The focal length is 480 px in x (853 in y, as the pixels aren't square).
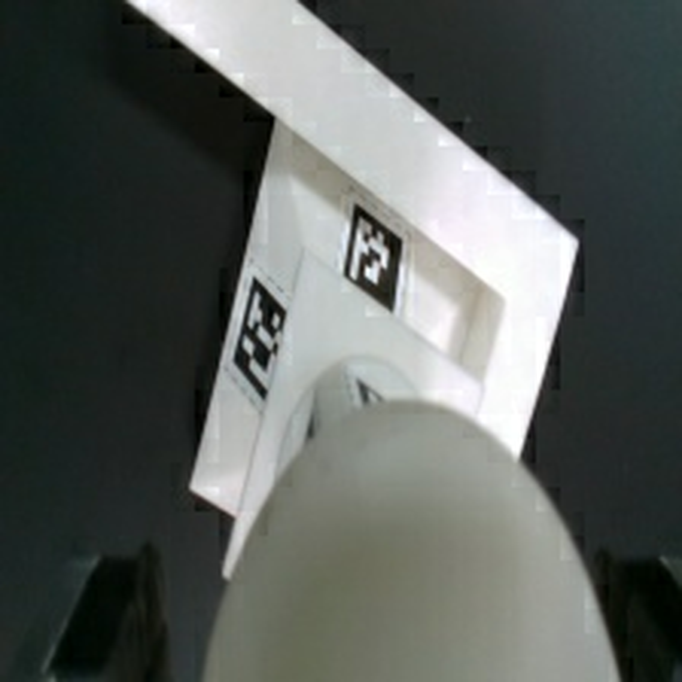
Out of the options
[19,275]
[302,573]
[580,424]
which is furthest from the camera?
[580,424]

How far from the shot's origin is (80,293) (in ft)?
0.586

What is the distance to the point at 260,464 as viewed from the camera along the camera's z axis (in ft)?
0.424

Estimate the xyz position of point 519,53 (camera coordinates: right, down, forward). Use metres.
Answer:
(0.067, -0.061, 0.185)

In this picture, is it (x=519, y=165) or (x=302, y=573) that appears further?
(x=519, y=165)

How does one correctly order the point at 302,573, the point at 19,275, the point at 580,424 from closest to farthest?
1. the point at 302,573
2. the point at 19,275
3. the point at 580,424

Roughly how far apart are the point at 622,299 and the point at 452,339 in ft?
0.260

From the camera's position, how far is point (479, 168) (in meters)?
0.158

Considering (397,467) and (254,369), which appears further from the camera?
(254,369)

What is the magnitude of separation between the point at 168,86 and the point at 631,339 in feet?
0.640

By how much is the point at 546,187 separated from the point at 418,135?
6.9cm

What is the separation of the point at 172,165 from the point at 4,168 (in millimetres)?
58

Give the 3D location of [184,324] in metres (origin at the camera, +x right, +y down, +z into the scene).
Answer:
(-0.062, -0.002, 0.184)

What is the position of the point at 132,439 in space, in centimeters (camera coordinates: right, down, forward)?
(-8.3, 2.3, 18.8)

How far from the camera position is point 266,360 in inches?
6.63

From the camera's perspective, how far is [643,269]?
203 millimetres

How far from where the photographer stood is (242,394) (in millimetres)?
173

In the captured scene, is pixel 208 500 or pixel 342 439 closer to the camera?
pixel 342 439

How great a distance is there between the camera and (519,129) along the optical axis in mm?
189

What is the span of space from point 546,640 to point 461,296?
0.410 ft

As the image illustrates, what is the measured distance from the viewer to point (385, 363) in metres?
0.128

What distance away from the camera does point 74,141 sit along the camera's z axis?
0.172 m

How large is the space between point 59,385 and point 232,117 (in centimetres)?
8.7
